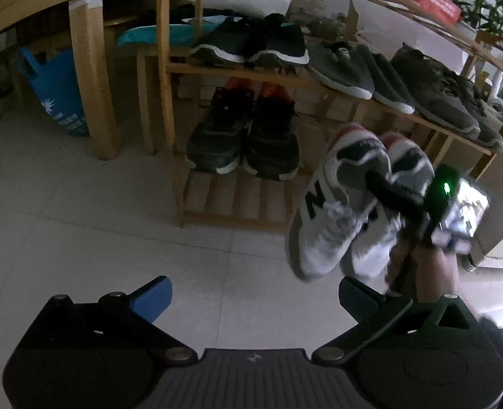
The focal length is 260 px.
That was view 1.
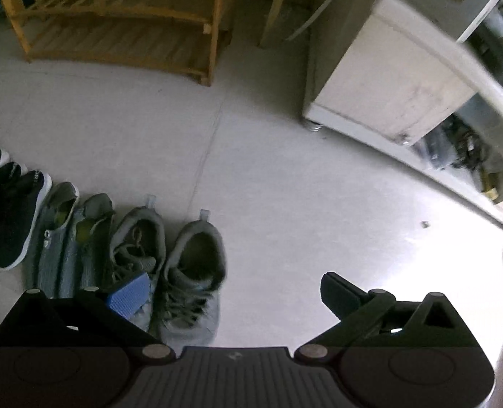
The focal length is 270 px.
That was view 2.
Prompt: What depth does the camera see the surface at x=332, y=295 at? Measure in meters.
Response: 0.110 m

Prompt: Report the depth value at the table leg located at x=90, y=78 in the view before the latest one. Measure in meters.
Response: 0.570 m

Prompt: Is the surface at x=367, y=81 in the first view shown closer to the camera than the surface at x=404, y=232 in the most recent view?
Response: Yes

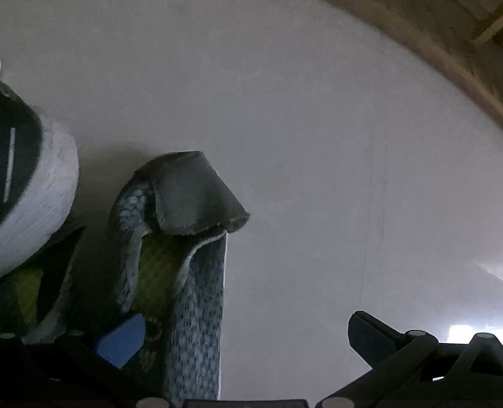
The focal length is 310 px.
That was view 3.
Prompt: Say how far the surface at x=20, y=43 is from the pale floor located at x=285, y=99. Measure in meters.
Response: 0.327 m

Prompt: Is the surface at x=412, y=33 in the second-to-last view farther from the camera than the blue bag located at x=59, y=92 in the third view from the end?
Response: No

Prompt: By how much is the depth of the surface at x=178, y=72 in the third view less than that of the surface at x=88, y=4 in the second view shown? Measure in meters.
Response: 0.138 m

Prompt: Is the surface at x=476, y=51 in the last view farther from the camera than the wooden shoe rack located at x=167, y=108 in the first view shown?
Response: Yes

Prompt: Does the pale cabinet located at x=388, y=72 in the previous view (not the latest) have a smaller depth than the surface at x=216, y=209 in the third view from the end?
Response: Yes

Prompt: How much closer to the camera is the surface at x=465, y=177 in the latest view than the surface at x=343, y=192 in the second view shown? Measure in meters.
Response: 0.237 m

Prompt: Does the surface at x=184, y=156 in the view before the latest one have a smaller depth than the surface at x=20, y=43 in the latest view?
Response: No

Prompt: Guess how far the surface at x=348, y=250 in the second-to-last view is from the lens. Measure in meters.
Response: 0.603 m

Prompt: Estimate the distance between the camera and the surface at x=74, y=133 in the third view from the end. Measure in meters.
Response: 0.841 m

